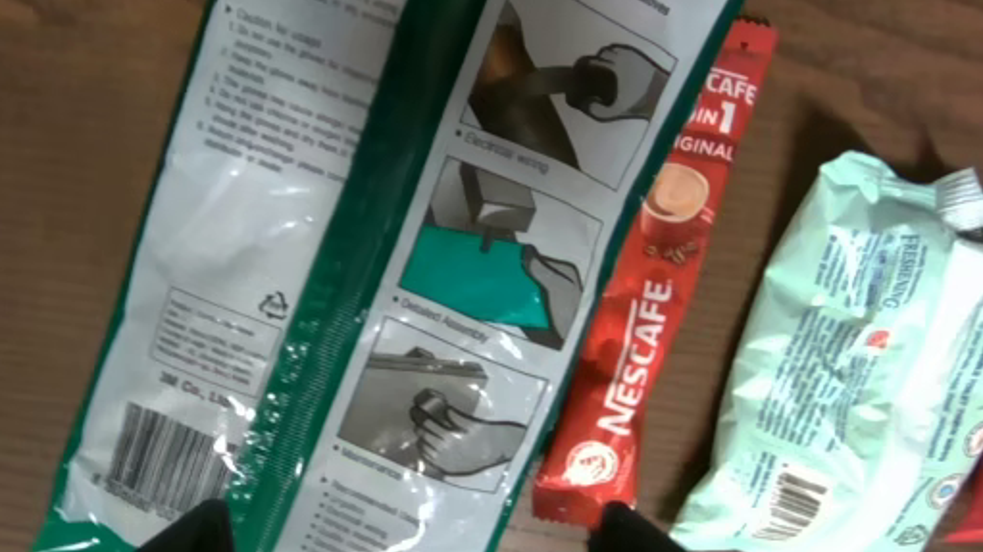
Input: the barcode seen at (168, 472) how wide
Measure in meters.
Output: 0.034 meters.
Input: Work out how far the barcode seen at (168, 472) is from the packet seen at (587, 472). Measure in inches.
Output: 5.0 inches.
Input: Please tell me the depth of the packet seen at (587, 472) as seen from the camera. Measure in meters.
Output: 0.190 meters.
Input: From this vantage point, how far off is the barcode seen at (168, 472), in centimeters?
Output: 18.7 centimeters.
